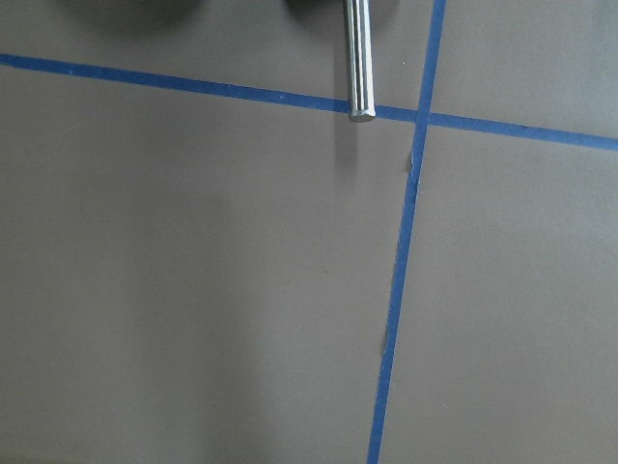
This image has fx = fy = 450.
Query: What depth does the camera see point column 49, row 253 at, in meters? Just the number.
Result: 0.366
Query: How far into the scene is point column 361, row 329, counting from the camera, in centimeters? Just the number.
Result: 38.2
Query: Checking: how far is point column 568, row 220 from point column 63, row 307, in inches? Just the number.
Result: 17.0
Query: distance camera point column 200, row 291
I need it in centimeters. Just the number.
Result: 37.4
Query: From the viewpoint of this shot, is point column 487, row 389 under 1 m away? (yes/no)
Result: Yes
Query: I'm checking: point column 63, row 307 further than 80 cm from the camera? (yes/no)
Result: No
